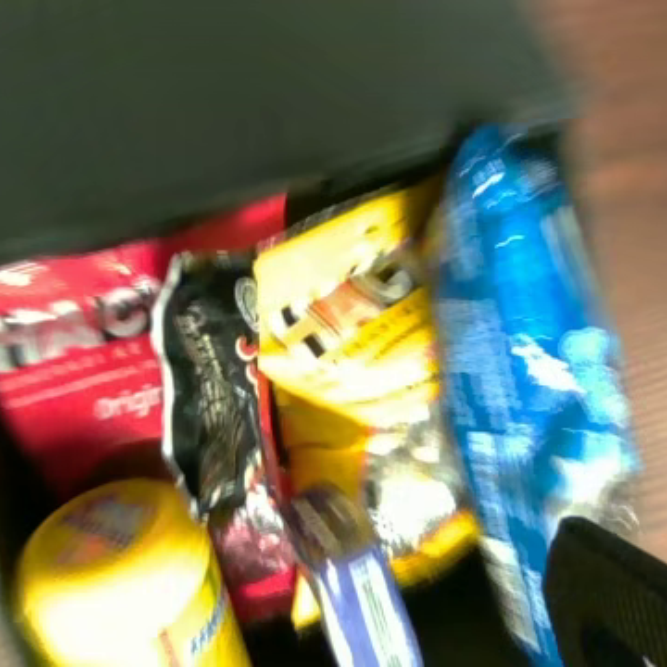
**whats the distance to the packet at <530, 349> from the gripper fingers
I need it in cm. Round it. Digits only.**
11

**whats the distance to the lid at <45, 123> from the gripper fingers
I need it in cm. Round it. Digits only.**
12

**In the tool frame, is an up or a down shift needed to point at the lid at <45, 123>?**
up

